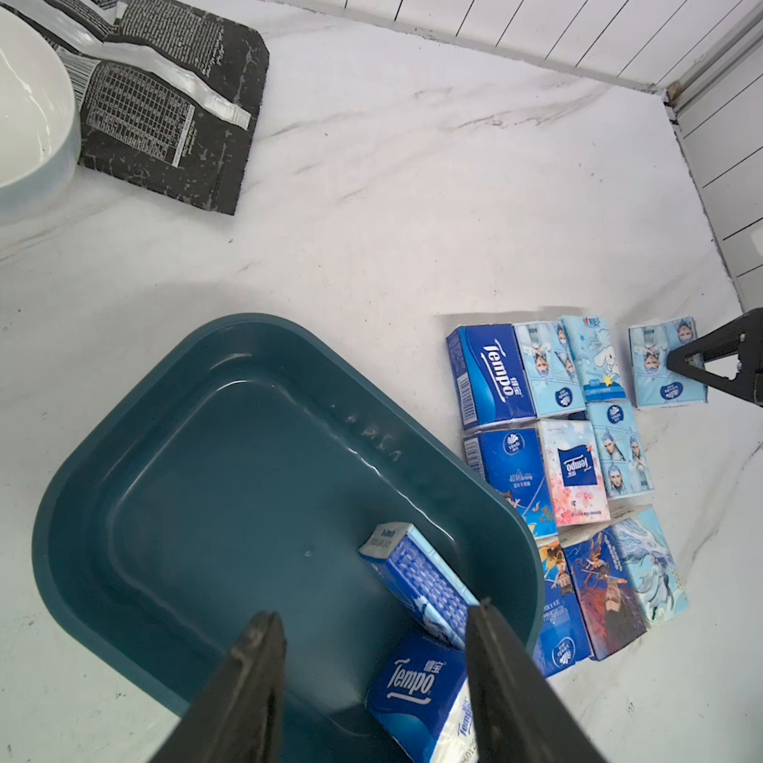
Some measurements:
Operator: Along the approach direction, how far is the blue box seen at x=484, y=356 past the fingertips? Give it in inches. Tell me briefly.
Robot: Roughly 9.2 in ahead of the tips.
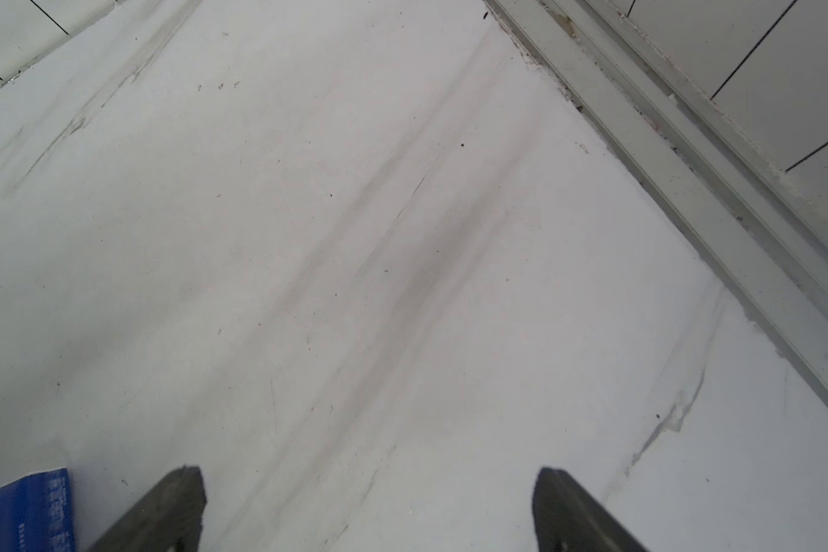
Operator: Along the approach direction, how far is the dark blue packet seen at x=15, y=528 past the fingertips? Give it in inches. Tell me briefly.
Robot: Roughly 2.6 in ahead of the tips.
